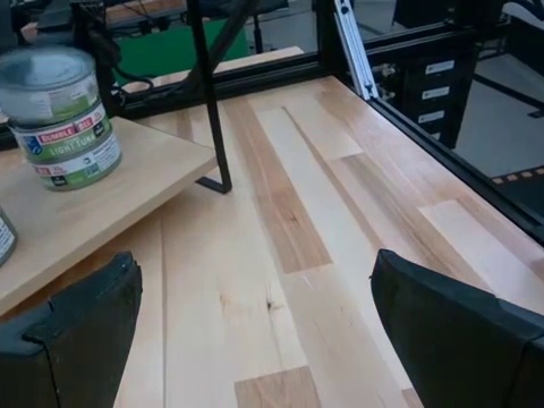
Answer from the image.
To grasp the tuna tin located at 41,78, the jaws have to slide left.
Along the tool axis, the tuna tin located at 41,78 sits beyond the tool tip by 214 mm.
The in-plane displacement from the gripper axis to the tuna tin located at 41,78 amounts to 157 mm left and 53 mm up.
